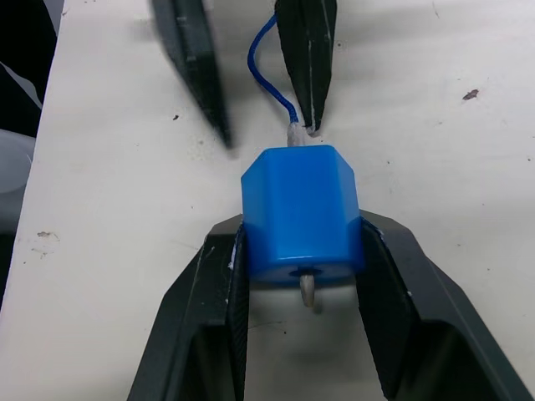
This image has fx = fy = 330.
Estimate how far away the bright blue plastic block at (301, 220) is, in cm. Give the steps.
Physical span: about 3.1 cm
Endpoints: (297, 147), (304, 270)
Apparent span = sqrt((304 - 297)^2 + (270 - 147)^2) = 123 px
Distance from the camera = focal length * physical span / apparent span = 330 * 3.1 / 123 = 8.3 cm
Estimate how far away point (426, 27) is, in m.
0.140
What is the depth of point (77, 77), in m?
0.137
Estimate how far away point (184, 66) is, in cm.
11.1
